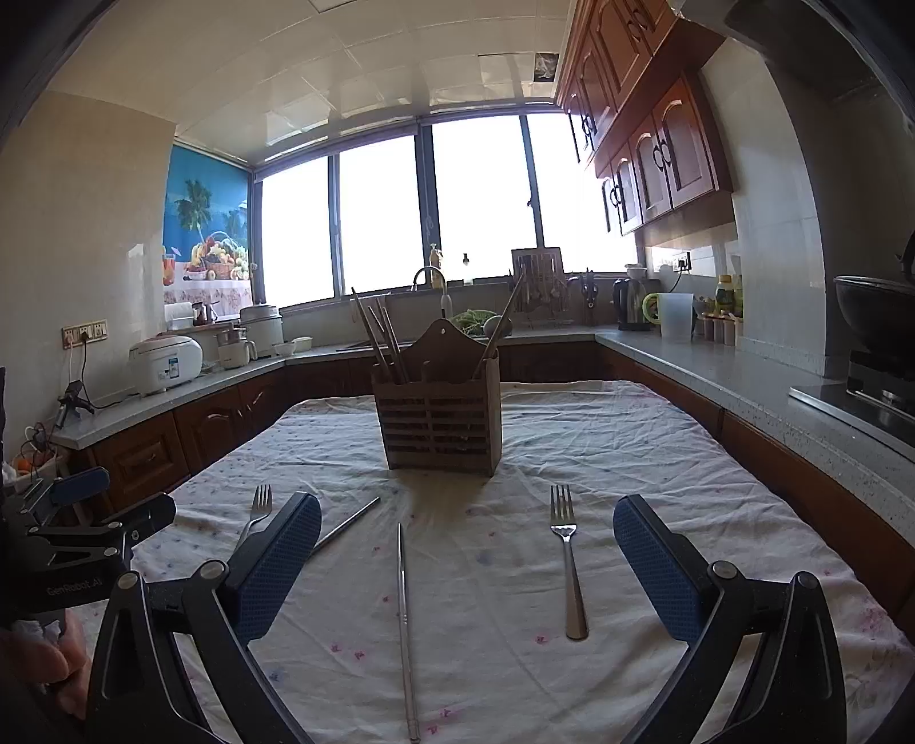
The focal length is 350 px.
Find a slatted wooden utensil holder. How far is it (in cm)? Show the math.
Location: (440, 422)
Opposite edges: (436, 320), (436, 469)
Size in the image = 469 − 320 = 149 px
Real size ≈ 19.1 cm
Depth = focal length × real size / size in the image = 350 × 19.1 / 149 = 44.9 cm
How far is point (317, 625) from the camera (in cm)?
19.5
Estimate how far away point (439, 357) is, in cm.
45.7
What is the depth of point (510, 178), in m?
1.899
